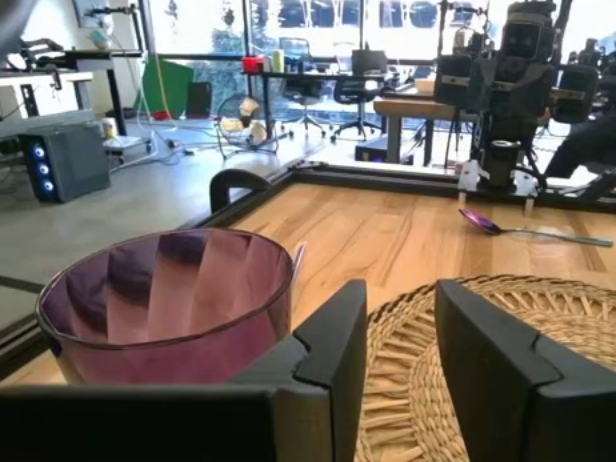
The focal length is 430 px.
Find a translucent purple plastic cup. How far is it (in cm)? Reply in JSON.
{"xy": [164, 313], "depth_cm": 19.9}
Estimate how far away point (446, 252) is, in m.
0.556
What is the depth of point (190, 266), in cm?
20.3
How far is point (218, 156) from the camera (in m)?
4.695
